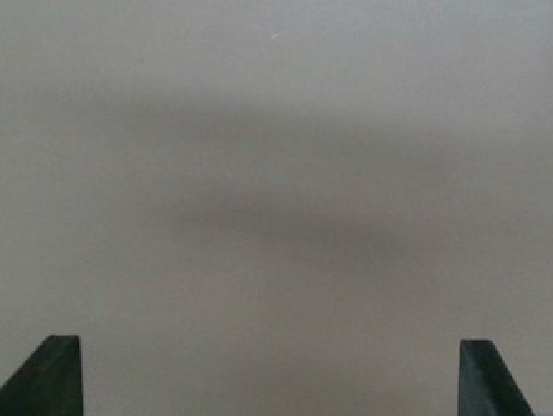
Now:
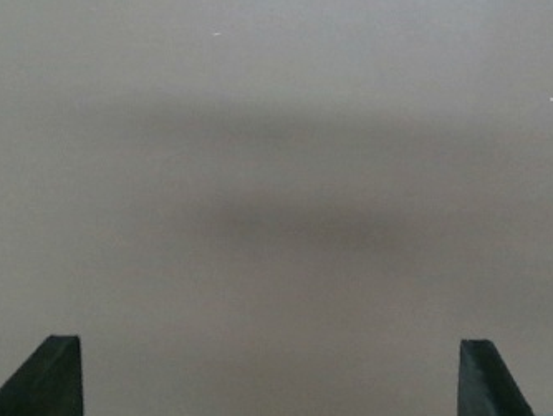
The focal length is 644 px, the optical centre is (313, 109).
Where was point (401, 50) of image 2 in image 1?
[458, 64]
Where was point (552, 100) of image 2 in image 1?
out of view
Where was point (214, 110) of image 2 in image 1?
[266, 111]
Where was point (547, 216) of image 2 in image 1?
out of view
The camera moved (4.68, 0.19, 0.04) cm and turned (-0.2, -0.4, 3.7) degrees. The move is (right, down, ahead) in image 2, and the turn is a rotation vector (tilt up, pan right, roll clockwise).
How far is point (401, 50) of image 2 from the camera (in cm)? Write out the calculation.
In image 1: (458, 64)
Lens distortion: small
Without the rotation = (458, 64) rotated by (0.2, 0.4, -3.7) degrees = (459, 52)
Disparity in x = 459 - 401 = 58 px
Pixels from centre = 459 - 313 = 146 px
Depth = (focal length · move right - pixels from centre · move ahead) / disparity = (644 · 4.68 - 146 · 0.04) / 58 = (3013.92 - 5.84) / 58 = 3008.08 / 58 = 51.9 cm
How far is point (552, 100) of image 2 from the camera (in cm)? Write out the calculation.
In image 1: out of view, so can't triangulate
Estimated depth ≈ 51.3 cm
